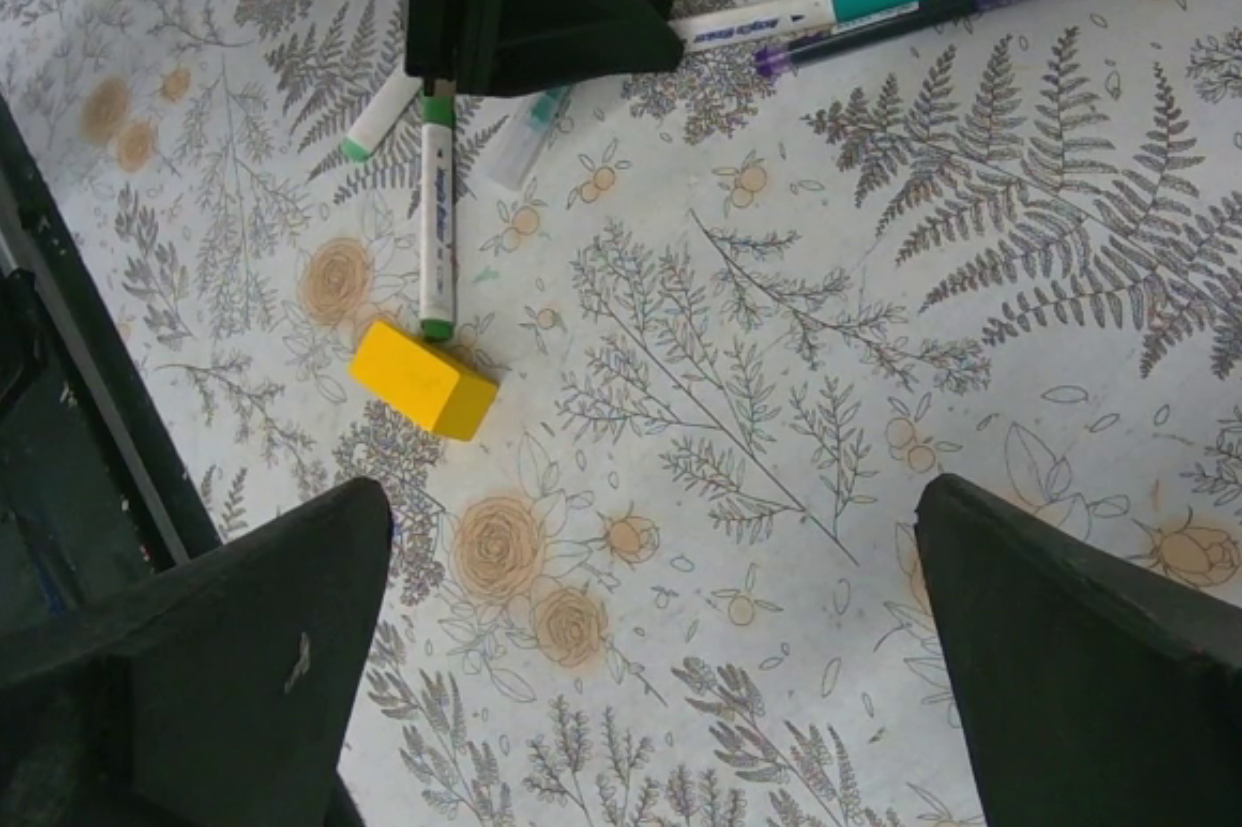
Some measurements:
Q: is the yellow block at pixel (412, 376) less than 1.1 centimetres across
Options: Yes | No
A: No
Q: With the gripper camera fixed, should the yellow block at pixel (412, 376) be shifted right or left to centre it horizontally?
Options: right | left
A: right
